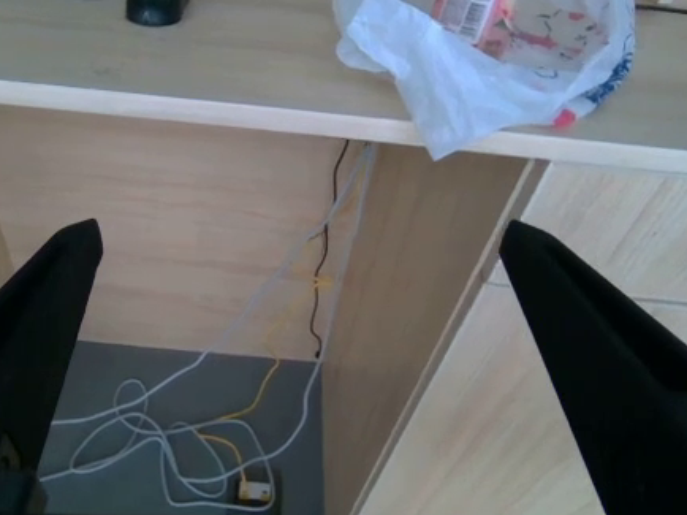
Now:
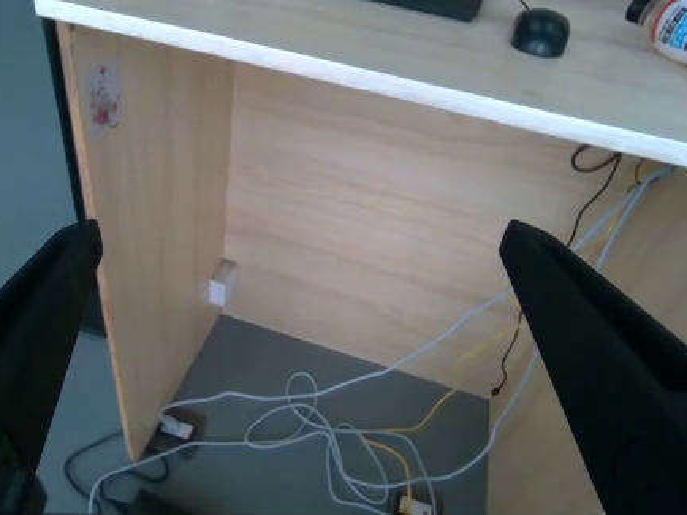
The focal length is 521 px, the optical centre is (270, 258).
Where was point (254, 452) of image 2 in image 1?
[81, 478]
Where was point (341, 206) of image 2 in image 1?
[116, 204]
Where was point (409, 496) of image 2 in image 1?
[244, 480]
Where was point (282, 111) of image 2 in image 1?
[19, 114]
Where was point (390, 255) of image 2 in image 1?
[181, 245]
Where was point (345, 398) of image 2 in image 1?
[176, 396]
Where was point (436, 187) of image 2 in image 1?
[200, 170]
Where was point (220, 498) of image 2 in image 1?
out of view
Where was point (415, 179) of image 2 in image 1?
[178, 165]
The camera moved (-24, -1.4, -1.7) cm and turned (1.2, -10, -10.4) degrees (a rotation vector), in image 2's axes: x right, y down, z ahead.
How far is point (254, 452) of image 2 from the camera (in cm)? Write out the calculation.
Match in image 1: (81, 478)
Lens distortion: small
With the camera's turn undone = (81, 478) rotated by (-1.2, 10, 10.4) degrees = (142, 451)
Shift in x = 142 - 254 = -112 px
Pixels from centre = 142 - 270 = -128 px
Depth = (focal length * move right - pixels from centre * move ahead) / shift = (521 * (-24) - (-128) * (-1.7)) / (-112) = (-12504 - 217.6) / (-112) = -12721.6 / (-112) = 113.6 cm
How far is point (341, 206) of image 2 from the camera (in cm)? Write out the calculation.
Match in image 1: (116, 204)
Lens distortion: small
With the camera's turn undone = (116, 204) rotated by (-1.2, 10, 10.4) degrees = (221, 199)
Shift in x = 221 - 341 = -120 px
Pixels from centre = 221 - 270 = -49 px
Depth = (focal length * move right - pixels from centre * move ahead) / shift = (521 * (-24) - (-49) * (-1.7)) / (-120) = (-12504 - 83.3) / (-120) = -12587.3 / (-120) = 104.9 cm
